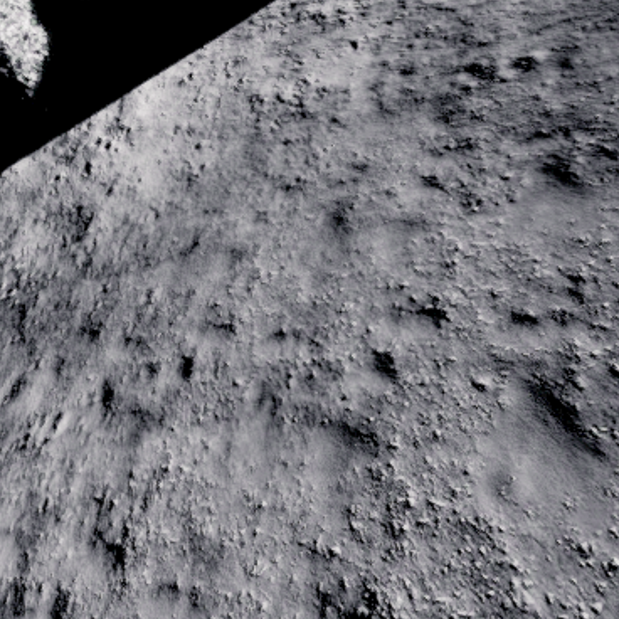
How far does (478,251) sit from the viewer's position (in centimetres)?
845

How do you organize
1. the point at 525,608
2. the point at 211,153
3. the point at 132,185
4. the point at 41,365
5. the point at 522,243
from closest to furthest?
the point at 525,608
the point at 522,243
the point at 41,365
the point at 211,153
the point at 132,185

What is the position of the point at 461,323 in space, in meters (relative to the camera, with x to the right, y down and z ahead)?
(2.14, 0.17, 7.72)

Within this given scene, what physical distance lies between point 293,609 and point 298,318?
457 cm

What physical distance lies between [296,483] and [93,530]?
3.62 metres

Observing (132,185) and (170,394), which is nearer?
(170,394)

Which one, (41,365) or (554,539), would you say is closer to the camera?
(554,539)

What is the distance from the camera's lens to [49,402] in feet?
38.0

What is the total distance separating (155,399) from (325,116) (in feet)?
28.7

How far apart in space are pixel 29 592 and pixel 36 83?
71.0 ft

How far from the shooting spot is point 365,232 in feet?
33.4

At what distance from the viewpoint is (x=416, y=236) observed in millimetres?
9398

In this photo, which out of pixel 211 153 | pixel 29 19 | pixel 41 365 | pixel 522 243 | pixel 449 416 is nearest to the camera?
pixel 449 416

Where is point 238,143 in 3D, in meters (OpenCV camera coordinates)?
(-2.17, -5.03, 15.78)

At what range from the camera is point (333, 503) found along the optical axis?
6.92 meters

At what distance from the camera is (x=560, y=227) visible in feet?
26.0

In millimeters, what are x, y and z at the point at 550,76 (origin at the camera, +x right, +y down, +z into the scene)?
(4766, -4645, 10485)

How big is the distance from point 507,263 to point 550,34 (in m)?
6.77

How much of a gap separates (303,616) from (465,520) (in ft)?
6.80

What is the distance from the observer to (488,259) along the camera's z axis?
8236mm

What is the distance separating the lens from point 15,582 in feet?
28.3

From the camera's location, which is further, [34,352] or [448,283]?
[34,352]

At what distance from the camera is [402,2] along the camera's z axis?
17.1m
